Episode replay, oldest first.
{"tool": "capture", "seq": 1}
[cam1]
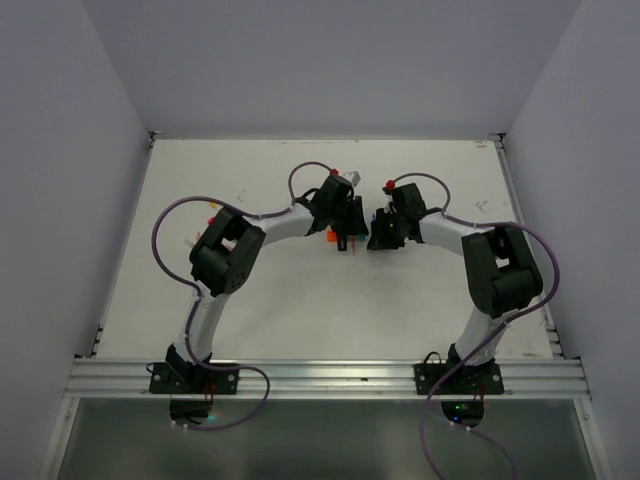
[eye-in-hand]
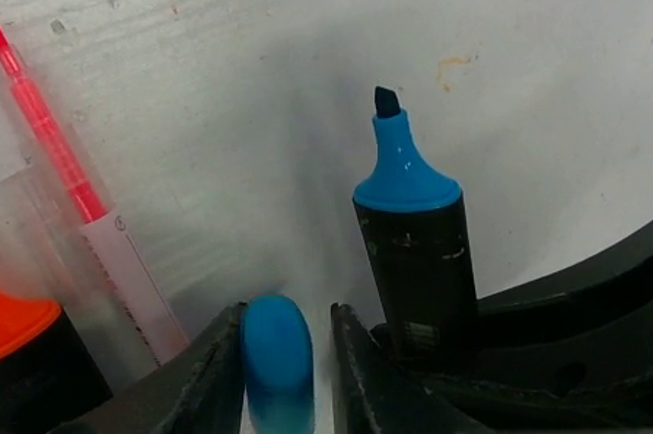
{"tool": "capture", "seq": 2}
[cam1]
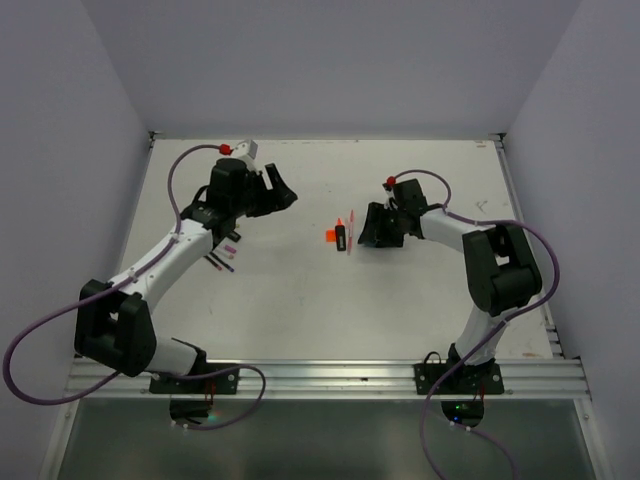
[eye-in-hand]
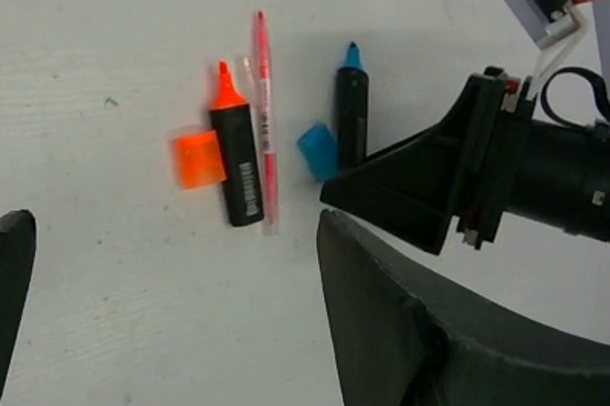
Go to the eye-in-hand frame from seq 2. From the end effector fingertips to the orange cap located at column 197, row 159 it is 20.3 cm.
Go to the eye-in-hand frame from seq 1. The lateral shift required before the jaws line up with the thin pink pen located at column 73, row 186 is 4.9 cm left.
